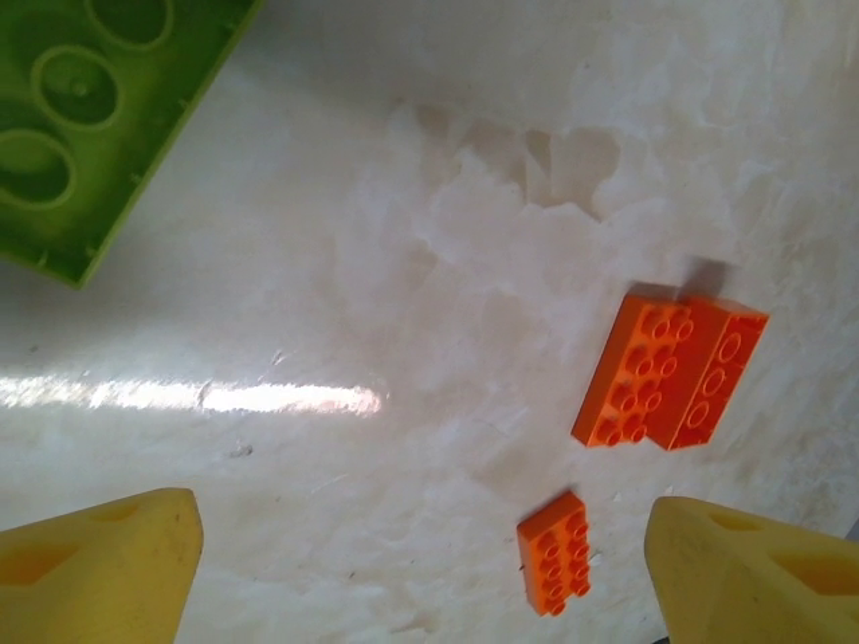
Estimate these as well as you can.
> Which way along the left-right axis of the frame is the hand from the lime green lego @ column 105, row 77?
Right
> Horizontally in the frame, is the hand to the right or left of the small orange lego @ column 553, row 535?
Left
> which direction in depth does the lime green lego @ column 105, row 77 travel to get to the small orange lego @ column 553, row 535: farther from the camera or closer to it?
Farther
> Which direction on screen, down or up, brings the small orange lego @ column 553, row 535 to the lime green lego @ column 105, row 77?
Up
